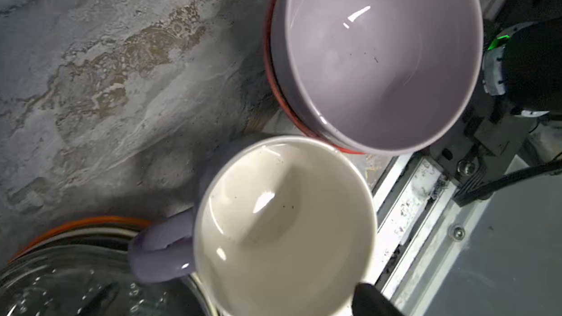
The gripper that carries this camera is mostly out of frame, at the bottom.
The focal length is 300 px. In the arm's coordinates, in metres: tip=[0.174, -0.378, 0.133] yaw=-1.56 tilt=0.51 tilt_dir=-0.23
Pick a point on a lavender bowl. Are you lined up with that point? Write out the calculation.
Lavender bowl: at (383, 27)
Where the gripper would land: (215, 213)
Gap right in the picture ~ 0.106 m
Gap up in the picture ~ 0.117 m
Picture right, in the arm's axes = (cos(yaw), sin(yaw)) = (cos(-1.56), sin(-1.56)) = (0.011, -1.000)
Picture up, in the arm's axes = (-sin(yaw), cos(yaw)) = (1.000, 0.011)
Move = gap right * picture right + gap up * picture up = 0.106 * (0.011, -1.000) + 0.117 * (1.000, 0.011) = (0.118, -0.105) m
Target = tip + move = (0.174, -0.378) + (0.118, -0.105) = (0.292, -0.483) m
Length of the move = sqrt(0.118**2 + (-0.105)**2) = 0.158 m
Lined up (within 0.02 m)? 0.158 >= 0.02, so no
